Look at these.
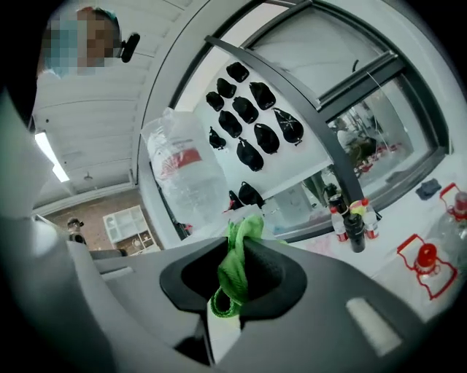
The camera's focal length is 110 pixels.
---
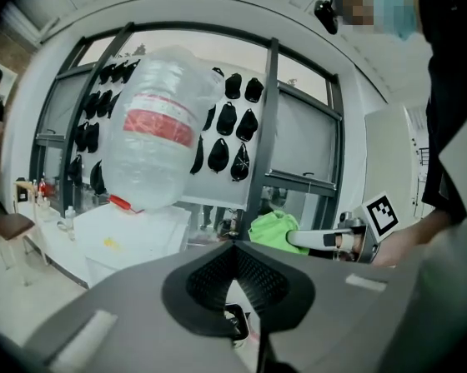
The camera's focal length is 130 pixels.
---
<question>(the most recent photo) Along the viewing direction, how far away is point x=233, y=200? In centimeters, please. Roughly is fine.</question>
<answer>roughly 95 centimeters</answer>
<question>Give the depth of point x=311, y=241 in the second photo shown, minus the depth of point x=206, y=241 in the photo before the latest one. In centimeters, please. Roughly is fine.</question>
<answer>8 centimeters</answer>
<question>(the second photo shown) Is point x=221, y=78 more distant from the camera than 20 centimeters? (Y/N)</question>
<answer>Y</answer>
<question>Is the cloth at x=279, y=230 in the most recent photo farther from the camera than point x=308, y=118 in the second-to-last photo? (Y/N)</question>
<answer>N</answer>
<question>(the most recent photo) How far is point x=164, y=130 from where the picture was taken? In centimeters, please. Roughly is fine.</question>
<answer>roughly 25 centimeters</answer>
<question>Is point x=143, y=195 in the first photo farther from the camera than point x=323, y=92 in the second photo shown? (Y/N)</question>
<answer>Y</answer>
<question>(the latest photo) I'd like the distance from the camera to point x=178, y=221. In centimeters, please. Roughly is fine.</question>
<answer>roughly 36 centimeters</answer>
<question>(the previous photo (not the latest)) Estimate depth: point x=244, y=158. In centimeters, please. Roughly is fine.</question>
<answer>roughly 78 centimeters</answer>
